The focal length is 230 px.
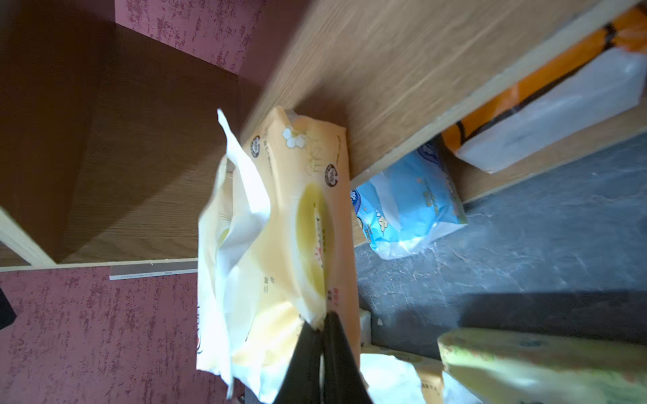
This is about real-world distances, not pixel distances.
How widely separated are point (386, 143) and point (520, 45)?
55 millimetres

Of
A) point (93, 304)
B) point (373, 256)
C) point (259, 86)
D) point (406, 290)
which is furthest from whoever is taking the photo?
point (93, 304)

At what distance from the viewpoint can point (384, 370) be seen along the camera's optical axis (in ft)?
0.759

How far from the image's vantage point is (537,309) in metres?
0.189

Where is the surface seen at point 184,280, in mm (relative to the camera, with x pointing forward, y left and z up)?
(675, 402, -229)

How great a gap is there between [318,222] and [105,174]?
218 mm

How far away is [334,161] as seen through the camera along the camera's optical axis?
11.6 centimetres

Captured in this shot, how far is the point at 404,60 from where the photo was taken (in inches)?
4.32

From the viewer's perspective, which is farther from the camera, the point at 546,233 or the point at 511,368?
the point at 546,233

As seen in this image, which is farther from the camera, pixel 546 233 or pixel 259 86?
pixel 259 86

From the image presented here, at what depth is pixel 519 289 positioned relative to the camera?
0.653 feet

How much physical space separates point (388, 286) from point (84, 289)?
0.709m

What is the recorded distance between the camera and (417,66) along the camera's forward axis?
0.104 meters

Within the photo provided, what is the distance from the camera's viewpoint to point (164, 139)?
0.793 ft

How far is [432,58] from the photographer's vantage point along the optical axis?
9.8 cm

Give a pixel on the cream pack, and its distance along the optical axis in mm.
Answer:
[286,210], 99 mm

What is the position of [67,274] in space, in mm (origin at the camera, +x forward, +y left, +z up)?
(535, 597, -170)

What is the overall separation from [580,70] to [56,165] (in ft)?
1.118
